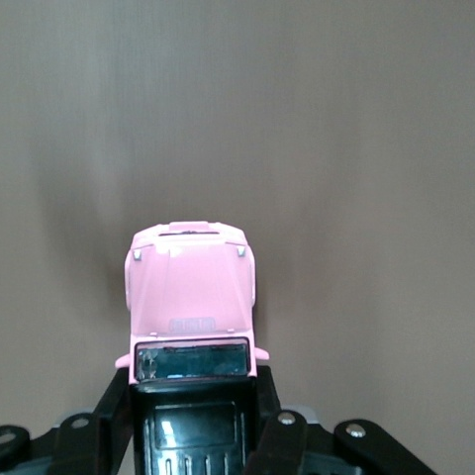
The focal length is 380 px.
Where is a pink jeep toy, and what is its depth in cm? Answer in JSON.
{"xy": [190, 271], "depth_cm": 13.9}
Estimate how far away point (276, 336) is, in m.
0.175
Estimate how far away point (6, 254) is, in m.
0.161
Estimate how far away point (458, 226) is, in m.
0.179
